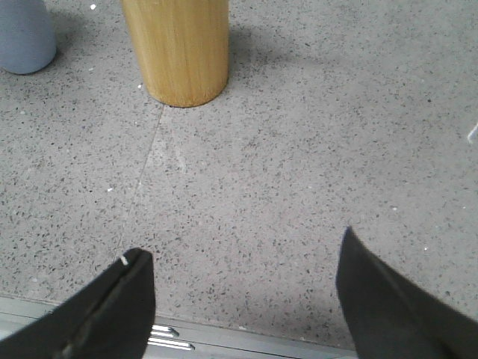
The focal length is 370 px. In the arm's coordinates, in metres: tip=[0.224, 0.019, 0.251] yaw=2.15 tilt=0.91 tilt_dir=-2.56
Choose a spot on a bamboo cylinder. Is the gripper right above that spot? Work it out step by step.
Bamboo cylinder: at (180, 37)
Going straight down, the gripper lands at: (247, 337)
Gap right in the picture ≈ -0.042 m
Gap up in the picture ≈ 0.189 m
Picture right, in the arm's axes = (cos(yaw), sin(yaw)) = (cos(2.15), sin(2.15)) = (-0.547, 0.837)
Picture up, in the arm's axes = (-sin(yaw), cos(yaw)) = (-0.837, -0.547)
Move = gap right * picture right + gap up * picture up = -0.042 * (-0.547, 0.837) + 0.189 * (-0.837, -0.547) = (-0.135, -0.139) m
Target = tip + move = (0.224, 0.019) + (-0.135, -0.139) = (0.089, -0.120) m
Distance to move = sqrt((-0.135)^2 + (-0.139)^2) = 0.194 m
Lined up (within 0.02 m)? 0.194 >= 0.02, so no
